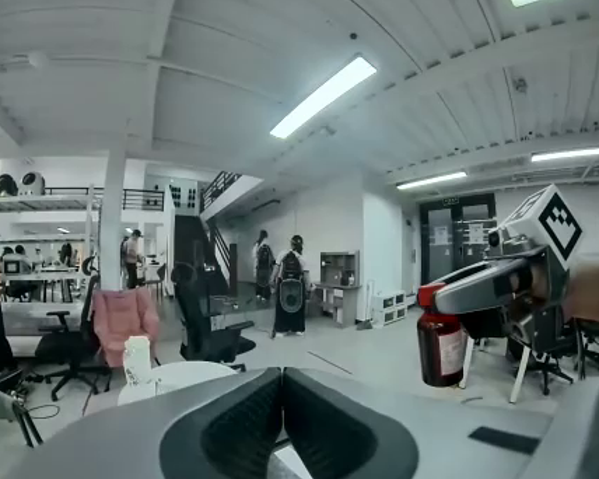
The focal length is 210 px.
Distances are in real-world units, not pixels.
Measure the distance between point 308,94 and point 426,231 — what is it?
486.7 cm

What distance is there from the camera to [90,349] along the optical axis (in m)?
1.190

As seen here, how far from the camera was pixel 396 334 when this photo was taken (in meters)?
3.079

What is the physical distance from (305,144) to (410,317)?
12.237ft

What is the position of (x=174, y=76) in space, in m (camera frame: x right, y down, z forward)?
(-1.146, -1.603, 1.586)

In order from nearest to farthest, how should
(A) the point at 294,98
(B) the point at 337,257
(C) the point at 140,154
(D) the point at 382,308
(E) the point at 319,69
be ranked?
1. (E) the point at 319,69
2. (A) the point at 294,98
3. (C) the point at 140,154
4. (D) the point at 382,308
5. (B) the point at 337,257

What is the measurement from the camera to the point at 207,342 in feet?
4.579

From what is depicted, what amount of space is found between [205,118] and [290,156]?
4.539ft

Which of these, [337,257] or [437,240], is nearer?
[337,257]

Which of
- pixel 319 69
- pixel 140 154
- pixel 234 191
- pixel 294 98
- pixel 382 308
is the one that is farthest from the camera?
pixel 234 191

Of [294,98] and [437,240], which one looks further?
[437,240]

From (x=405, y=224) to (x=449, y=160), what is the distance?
1888 millimetres

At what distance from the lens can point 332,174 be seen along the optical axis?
13.786 ft

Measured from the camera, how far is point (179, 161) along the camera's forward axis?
2776mm

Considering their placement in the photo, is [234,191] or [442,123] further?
[234,191]

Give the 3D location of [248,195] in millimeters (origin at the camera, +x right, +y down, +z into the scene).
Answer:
(-1106, -982, 4540)

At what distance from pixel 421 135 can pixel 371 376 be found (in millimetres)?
3157

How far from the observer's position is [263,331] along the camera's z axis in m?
3.284

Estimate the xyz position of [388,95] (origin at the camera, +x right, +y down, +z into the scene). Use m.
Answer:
(0.950, -1.526, 1.990)

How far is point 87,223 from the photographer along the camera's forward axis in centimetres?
162.6

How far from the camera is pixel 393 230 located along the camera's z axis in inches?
167.29

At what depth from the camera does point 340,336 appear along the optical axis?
3058 millimetres

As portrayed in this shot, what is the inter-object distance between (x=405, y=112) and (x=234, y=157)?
8.266ft
